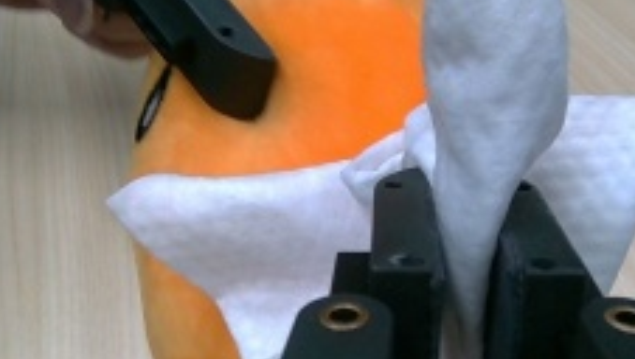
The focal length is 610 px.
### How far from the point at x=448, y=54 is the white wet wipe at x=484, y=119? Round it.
Just about 0.01 m.

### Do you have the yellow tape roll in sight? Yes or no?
no

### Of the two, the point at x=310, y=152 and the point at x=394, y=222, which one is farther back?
The point at x=310, y=152.

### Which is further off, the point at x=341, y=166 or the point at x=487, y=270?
Probably the point at x=341, y=166.

